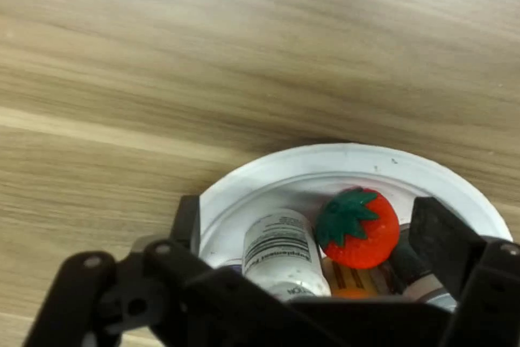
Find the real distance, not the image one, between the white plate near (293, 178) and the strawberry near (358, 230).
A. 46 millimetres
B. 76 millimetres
A. 46 millimetres
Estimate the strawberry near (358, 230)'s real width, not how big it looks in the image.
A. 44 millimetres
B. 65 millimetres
A. 44 millimetres
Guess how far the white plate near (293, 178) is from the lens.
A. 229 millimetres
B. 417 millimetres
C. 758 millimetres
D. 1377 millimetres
A. 229 millimetres
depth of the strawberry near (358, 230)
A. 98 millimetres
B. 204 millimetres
B. 204 millimetres
